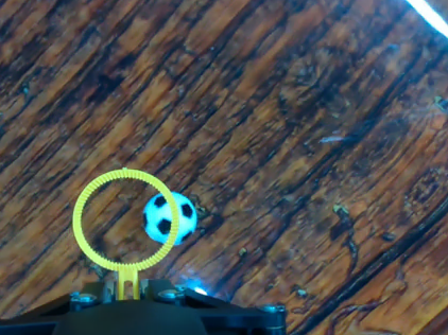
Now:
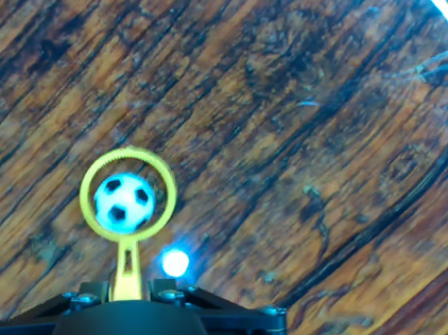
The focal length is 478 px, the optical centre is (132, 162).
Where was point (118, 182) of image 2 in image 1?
[164, 200]
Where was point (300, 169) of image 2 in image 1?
[331, 189]
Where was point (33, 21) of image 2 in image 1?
[92, 59]
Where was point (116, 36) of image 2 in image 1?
[163, 71]
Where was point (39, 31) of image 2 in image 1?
[97, 67]
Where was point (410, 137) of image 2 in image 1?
[431, 161]
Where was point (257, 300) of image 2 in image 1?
[291, 313]
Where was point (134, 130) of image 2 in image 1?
[178, 153]
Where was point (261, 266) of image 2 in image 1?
[295, 281]
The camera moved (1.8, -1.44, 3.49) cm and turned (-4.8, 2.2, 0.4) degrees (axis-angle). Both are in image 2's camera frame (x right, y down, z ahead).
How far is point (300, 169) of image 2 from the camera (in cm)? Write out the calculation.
Match in image 1: (331, 189)
Lens distortion: small
Corrected for the turn = (331, 189) rotated by (4.8, -2.2, -0.4) degrees = (310, 148)
Parallax in y = 148 - 169 = -21 px
Pixels from centre = 148 - 162 = -14 px
Depth = (focal length * move down - pixels from centre * move ahead) / parallax = (478 * (-1.44) - (-14) * 3.49) / (-21) = (-688.32 - (-48.86)) / (-21) = -639.46 / (-21) = 30.5 cm
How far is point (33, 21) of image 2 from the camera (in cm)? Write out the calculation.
Match in image 1: (92, 59)
Lens distortion: small
Corrected for the turn = (92, 59) rotated by (4.8, -2.2, -0.4) degrees = (71, 16)
Parallax in x = 71 - 33 = 38 px
Pixels from centre = 71 - 132 = -61 px
Depth = (focal length * move right - pixels from centre * move ahead) / parallax = (478 * 1.8 - (-61) * 3.49) / 38 = (860.4 - (-212.89)) / 38 = 1073.29 / 38 = 28.2 cm
